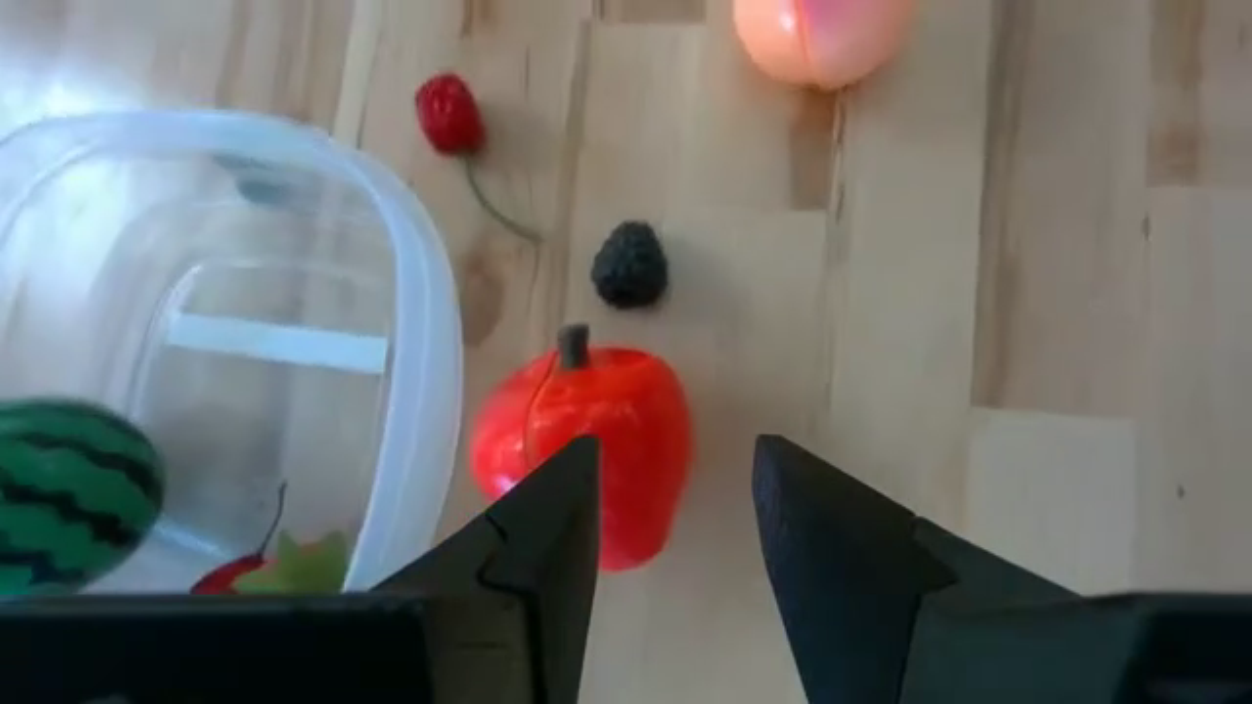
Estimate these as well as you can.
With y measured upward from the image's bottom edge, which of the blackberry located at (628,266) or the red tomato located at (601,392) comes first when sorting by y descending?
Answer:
the blackberry
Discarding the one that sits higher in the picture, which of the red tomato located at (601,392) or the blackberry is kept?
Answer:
the red tomato
